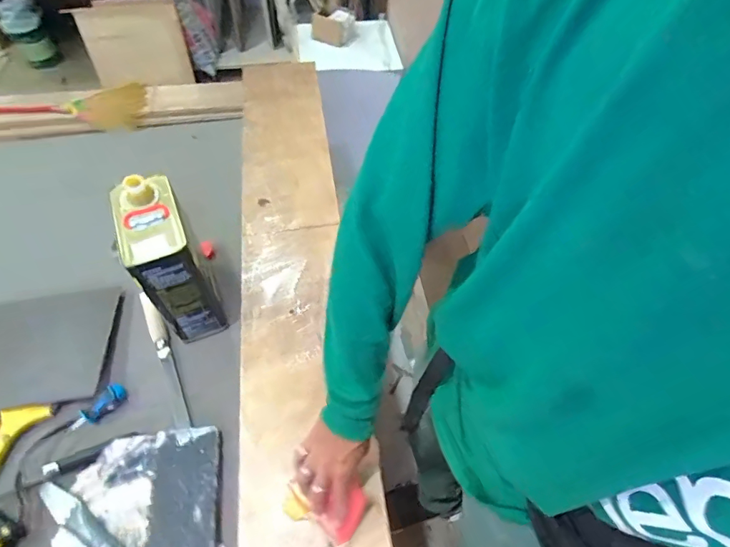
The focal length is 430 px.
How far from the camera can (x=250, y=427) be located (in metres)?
0.66

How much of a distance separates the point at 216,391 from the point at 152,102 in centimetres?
161.6

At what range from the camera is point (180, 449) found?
0.66 meters

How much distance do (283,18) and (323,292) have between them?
1765 mm

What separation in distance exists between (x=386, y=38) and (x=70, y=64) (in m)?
1.58

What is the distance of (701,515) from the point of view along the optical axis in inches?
8.88

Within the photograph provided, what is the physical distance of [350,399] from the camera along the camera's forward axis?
0.51 metres

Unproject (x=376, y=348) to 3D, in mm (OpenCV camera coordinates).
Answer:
(13, 87, 502)

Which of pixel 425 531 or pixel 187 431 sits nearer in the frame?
pixel 187 431

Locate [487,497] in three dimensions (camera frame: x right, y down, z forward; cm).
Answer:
(13.5, 24.7, 47.4)

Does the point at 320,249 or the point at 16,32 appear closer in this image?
the point at 320,249

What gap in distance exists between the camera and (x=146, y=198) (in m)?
0.64

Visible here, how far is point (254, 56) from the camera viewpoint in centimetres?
233.6

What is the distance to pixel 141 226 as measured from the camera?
2.024 feet

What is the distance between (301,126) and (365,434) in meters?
0.79

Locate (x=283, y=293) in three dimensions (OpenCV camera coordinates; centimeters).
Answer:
(-15.3, 3.7, 80.2)

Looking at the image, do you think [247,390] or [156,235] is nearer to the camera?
[156,235]

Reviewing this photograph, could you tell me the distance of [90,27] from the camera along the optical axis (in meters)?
1.69

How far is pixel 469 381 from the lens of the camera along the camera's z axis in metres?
0.41

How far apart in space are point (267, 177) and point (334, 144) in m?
0.56

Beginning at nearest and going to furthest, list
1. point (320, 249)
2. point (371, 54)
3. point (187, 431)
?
point (187, 431) < point (320, 249) < point (371, 54)

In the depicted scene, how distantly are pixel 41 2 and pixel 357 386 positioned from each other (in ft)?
7.43

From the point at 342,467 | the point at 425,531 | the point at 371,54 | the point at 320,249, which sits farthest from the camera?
the point at 371,54
